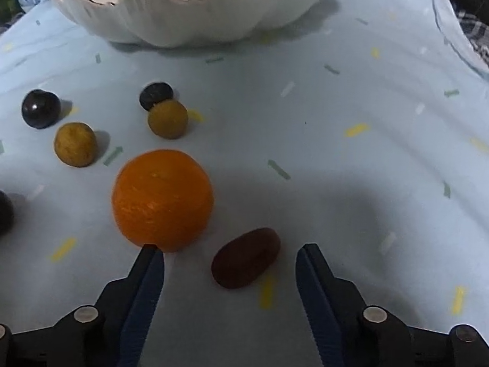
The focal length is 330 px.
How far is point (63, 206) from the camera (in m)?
0.161
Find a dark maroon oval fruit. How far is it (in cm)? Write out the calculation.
Pixel: (244, 258)
Opposite edges: (216, 281), (276, 233)
Apparent size = sqrt((276 - 216)^2 + (281 - 233)^2) = 77 px
Real size ≈ 3.3 cm
Distance from the camera = focal length * real size / apparent size = 330 * 3.3 / 77 = 14.1 cm
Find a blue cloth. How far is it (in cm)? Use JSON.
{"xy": [359, 131], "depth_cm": 18.8}
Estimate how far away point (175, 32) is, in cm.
21.7
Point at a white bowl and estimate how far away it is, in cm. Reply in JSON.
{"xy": [214, 6], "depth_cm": 19.3}
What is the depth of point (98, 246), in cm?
14.5
